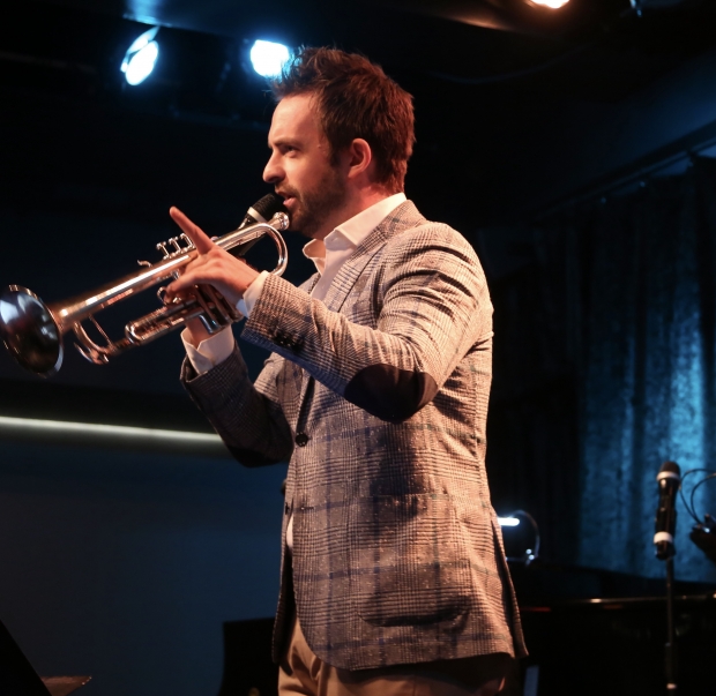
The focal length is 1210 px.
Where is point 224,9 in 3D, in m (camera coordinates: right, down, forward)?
(-0.52, -1.31, 4.76)

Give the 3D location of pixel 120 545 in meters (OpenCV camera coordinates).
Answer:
(-1.38, 1.15, 7.05)

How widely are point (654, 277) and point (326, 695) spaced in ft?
13.7

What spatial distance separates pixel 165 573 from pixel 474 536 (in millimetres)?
5554

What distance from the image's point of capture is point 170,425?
713cm

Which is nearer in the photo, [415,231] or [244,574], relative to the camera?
[415,231]

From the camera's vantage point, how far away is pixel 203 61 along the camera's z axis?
5287 millimetres

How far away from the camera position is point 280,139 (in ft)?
6.97

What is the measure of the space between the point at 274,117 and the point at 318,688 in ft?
3.29

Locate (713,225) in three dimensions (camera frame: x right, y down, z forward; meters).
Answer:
(1.56, -0.54, 5.34)

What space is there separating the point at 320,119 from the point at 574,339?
4.11m

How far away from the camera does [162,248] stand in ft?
7.26

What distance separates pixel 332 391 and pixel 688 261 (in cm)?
388

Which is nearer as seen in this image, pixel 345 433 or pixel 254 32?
pixel 345 433

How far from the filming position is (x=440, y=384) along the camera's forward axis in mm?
1747

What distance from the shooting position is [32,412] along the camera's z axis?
6861 millimetres

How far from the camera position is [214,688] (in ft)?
23.1

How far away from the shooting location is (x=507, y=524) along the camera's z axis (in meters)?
4.62

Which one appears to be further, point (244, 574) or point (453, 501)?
point (244, 574)

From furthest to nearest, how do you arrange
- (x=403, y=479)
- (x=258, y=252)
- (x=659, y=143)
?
(x=258, y=252) > (x=659, y=143) > (x=403, y=479)

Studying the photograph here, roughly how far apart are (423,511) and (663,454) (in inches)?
153

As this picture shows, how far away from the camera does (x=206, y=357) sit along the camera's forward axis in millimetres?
2154

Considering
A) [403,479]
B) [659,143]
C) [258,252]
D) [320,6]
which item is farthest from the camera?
[258,252]
